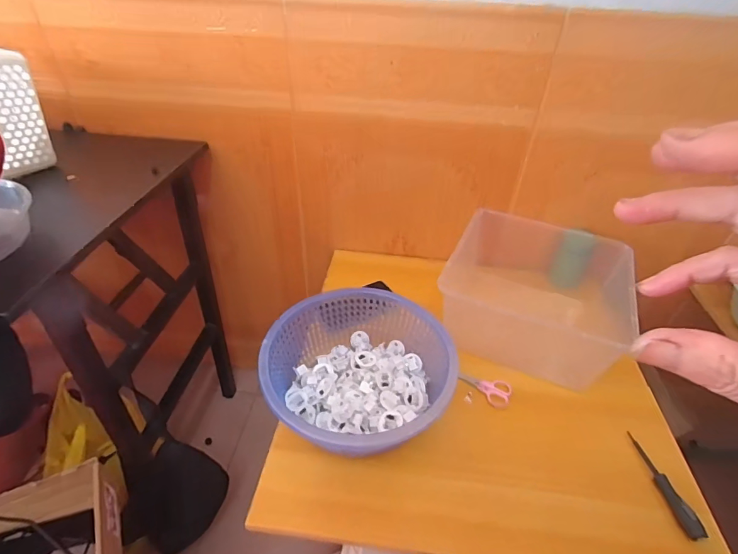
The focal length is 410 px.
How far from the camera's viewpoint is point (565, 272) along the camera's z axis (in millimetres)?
837

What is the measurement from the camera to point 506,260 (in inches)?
34.20

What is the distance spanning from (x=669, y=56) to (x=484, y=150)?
0.295 m

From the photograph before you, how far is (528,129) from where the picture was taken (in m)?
0.744

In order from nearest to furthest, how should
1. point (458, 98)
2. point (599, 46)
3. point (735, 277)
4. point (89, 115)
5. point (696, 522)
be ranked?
point (735, 277) → point (696, 522) → point (599, 46) → point (458, 98) → point (89, 115)

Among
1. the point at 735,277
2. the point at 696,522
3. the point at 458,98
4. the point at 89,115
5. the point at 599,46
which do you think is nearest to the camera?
the point at 735,277

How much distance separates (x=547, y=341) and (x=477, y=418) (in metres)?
0.160

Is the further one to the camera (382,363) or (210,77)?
(210,77)

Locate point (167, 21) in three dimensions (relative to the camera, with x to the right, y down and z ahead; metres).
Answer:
(-0.350, -0.445, 0.706)

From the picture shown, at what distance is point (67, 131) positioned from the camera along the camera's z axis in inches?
32.63

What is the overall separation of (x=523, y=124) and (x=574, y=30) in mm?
159

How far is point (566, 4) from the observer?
0.620 m

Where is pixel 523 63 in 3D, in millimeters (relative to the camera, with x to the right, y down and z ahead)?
(255, -351, 669)

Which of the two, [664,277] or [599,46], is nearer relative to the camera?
[664,277]

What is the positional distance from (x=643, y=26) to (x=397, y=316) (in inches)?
21.78

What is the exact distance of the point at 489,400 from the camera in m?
0.648

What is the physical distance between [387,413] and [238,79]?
0.643 m

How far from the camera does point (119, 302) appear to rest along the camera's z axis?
2.304ft

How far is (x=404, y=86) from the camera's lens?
723 millimetres

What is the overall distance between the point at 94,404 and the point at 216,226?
452mm

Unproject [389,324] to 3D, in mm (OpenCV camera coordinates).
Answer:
(36, 82, 700)

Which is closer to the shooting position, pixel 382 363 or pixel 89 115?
pixel 382 363

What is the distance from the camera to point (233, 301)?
43.40 inches
